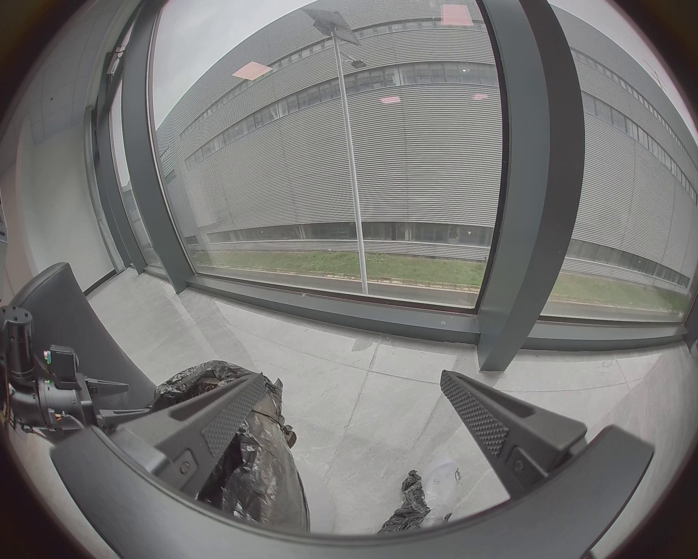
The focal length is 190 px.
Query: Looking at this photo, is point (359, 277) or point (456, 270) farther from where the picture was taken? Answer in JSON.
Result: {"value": "point (359, 277)"}
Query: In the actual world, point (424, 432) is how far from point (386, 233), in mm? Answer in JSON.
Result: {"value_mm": 441}
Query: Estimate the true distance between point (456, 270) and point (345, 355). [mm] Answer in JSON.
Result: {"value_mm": 352}
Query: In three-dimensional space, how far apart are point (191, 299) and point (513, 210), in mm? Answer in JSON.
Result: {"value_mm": 1241}
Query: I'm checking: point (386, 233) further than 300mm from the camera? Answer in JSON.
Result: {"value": true}
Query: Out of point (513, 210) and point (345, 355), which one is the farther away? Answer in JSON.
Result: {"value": "point (345, 355)"}
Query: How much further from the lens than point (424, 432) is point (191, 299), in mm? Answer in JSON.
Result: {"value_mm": 510}
